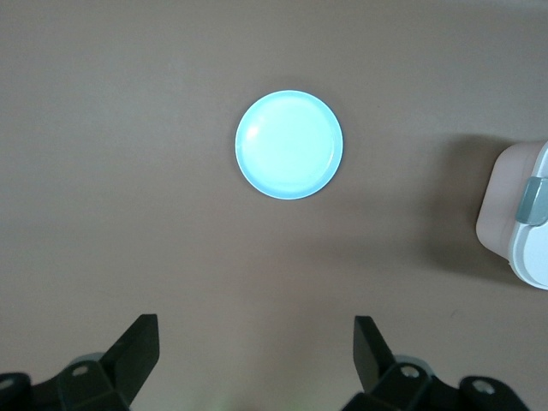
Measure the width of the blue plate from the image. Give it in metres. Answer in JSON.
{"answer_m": 0.186}
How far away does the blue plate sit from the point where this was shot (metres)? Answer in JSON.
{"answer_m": 0.584}
